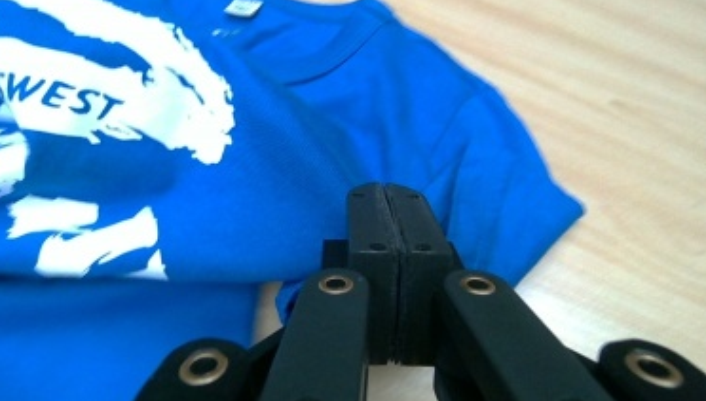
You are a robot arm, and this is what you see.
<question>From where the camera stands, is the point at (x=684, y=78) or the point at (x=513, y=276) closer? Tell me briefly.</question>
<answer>Going with the point at (x=513, y=276).</answer>
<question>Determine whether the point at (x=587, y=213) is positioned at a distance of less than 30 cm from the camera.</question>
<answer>Yep.</answer>
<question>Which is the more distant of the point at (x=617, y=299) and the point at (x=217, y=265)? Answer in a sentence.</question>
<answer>The point at (x=617, y=299), it's more distant.</answer>
